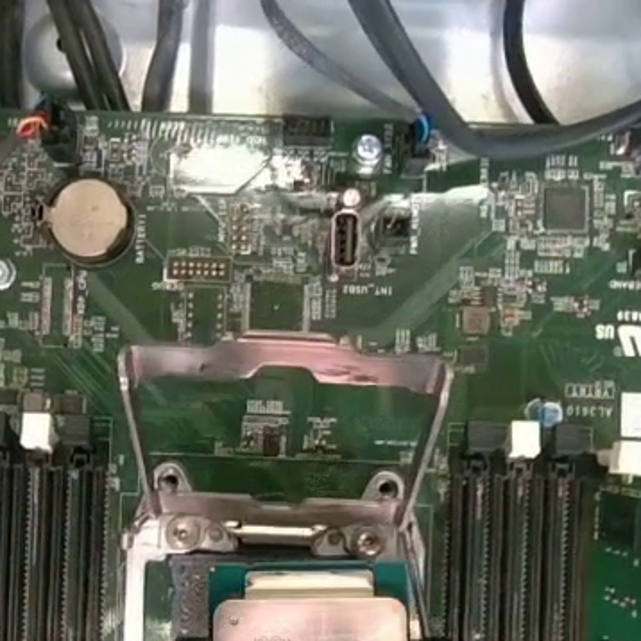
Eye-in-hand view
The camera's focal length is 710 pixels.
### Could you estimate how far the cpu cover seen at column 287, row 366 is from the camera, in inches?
7.2 inches or so.

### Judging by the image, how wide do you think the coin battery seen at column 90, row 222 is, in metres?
I'd put it at 0.023 metres.

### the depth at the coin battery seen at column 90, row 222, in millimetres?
Depth: 179 millimetres.

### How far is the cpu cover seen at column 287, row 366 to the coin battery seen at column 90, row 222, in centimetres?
6.2 centimetres

